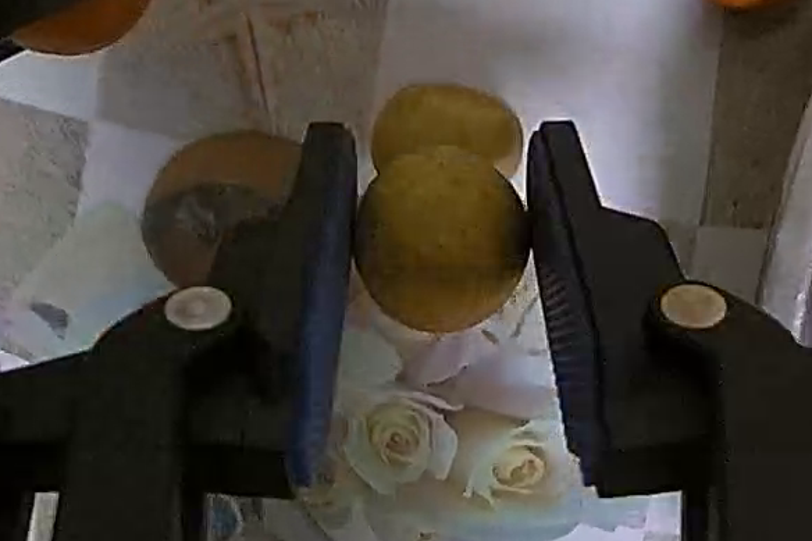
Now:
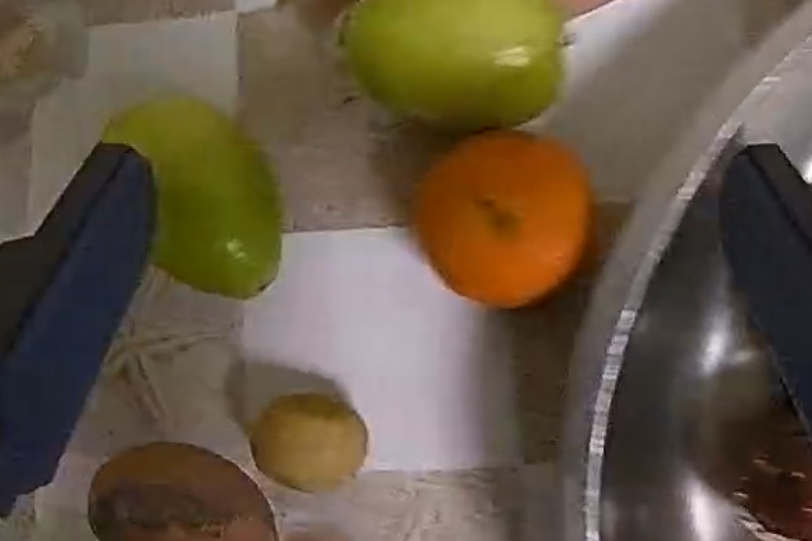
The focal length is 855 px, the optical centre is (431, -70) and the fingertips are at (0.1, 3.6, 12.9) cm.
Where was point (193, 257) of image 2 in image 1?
out of view
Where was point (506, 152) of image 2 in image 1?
out of view
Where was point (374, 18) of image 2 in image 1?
out of view
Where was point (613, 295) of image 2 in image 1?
out of view
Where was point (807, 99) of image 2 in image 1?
out of view
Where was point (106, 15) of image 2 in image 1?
out of view
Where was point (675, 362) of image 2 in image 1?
out of view
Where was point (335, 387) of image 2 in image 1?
[491, 87]
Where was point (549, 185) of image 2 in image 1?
out of view
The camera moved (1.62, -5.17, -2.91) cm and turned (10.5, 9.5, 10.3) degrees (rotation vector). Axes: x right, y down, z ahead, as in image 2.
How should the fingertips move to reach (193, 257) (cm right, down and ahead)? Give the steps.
In image 1: out of view, so can't triangulate
Depth ≈ 17.8 cm
Right of the camera ≈ -5.4 cm
Down from the camera ≈ 7.4 cm
Offset = (right, down, depth) − fingertips = (-5.4, 7.4, 17.8) − (0.1, 3.6, 12.9) = (-5.5, 3.8, 4.9) cm
Between the fingers? no
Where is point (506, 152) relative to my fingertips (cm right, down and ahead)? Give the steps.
In image 1: out of view, so can't triangulate
Depth ≈ 17.8 cm
Right of the camera ≈ 1.6 cm
Down from the camera ≈ 4.8 cm
Offset = (right, down, depth) − fingertips = (1.6, 4.8, 17.8) − (0.1, 3.6, 12.9) = (1.5, 1.2, 4.9) cm
Between the fingers? no
